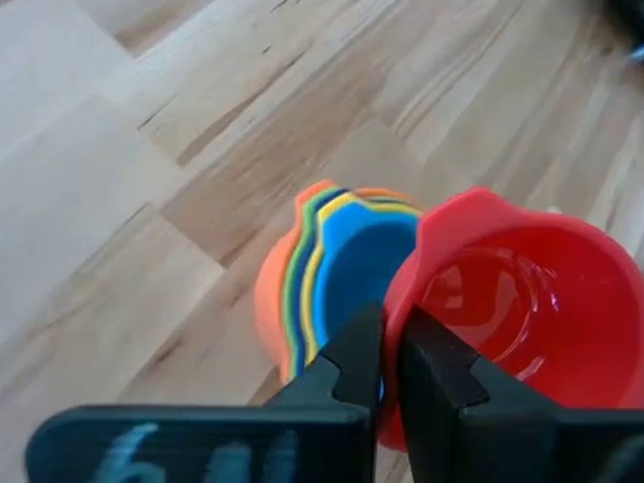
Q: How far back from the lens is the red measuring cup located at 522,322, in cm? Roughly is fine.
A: 12 cm.
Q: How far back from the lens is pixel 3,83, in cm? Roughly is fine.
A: 18 cm.
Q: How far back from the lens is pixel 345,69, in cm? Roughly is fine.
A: 24 cm.
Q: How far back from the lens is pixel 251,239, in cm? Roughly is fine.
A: 20 cm.
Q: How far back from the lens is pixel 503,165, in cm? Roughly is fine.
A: 27 cm.
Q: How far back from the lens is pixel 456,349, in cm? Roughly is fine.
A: 8 cm.
